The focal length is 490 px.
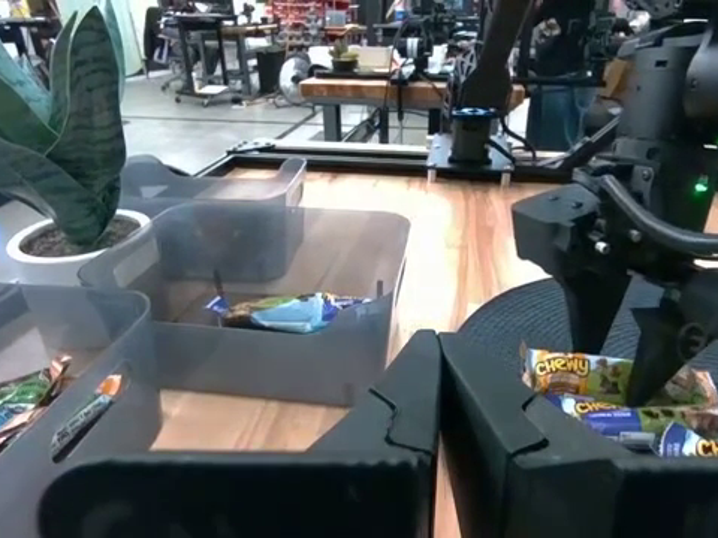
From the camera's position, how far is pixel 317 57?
4.333ft

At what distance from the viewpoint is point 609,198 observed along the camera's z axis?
0.229m

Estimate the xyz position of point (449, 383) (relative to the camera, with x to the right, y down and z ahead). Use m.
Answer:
(0.016, 0.020, 0.083)

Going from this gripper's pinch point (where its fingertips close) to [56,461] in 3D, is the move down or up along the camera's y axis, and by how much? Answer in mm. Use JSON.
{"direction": "down", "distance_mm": 65}

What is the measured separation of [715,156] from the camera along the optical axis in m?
0.223

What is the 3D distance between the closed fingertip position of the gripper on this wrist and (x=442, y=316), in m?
0.297

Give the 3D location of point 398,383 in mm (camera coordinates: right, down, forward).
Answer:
(6, 18, 76)

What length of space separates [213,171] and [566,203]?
586mm

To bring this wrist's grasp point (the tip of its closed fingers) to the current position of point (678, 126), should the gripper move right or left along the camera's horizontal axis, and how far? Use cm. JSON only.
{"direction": "right", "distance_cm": 13.7}

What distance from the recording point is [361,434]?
0.060m

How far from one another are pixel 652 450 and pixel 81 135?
0.387 meters

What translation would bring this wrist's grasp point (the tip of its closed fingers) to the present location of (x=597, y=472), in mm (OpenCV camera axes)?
(0, -3, -70)

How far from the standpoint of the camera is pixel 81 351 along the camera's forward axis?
1.120 ft

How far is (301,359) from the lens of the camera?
301 millimetres

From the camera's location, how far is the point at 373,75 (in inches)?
46.04

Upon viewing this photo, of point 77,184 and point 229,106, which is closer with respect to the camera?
point 77,184

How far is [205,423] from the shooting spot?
0.304 meters

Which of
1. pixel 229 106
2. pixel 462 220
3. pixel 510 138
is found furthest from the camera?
pixel 229 106

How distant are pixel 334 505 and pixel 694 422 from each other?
0.282 meters

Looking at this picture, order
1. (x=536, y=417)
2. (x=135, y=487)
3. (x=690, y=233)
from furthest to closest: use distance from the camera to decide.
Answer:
(x=690, y=233), (x=536, y=417), (x=135, y=487)

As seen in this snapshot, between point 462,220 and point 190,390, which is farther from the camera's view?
point 462,220

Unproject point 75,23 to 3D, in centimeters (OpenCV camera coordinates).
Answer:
(-16.9, -14.8, 30.5)

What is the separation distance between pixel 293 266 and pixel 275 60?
150.11 inches

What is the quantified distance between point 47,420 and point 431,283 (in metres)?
0.314

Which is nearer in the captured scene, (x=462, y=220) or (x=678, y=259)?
(x=678, y=259)

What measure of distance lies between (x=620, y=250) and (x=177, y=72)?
4584 mm

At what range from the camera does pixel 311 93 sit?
3.962ft
